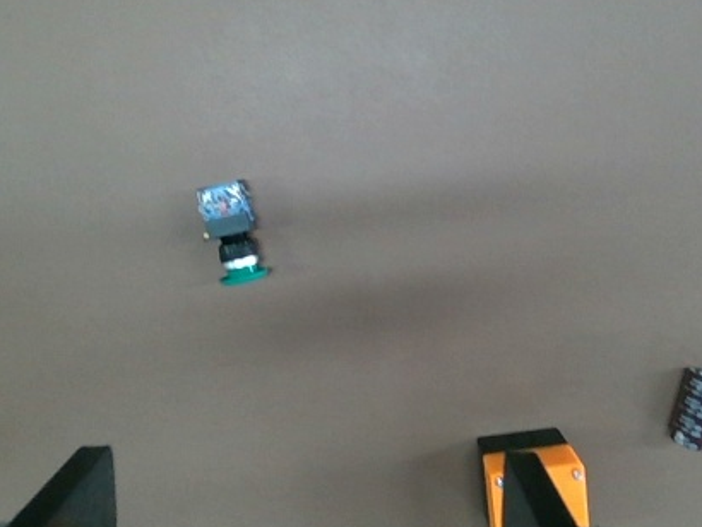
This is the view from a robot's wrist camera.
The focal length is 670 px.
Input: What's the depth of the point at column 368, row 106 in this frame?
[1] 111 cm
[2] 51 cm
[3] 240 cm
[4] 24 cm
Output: [2]
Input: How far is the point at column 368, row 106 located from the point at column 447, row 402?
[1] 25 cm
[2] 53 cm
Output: [1]
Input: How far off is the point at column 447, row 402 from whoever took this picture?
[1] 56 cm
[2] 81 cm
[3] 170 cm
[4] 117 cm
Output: [1]
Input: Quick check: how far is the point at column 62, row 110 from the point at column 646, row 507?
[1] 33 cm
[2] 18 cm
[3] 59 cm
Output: [3]
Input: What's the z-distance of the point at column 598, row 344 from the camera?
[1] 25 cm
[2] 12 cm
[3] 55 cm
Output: [3]
